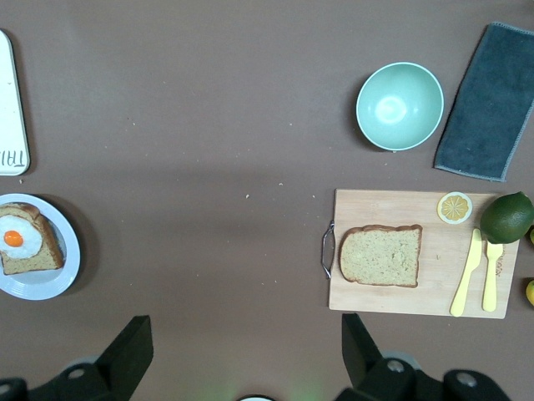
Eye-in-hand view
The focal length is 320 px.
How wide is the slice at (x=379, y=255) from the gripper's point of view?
136 mm.
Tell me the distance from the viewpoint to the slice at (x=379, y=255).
597 mm.
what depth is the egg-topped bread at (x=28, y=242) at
617 mm.
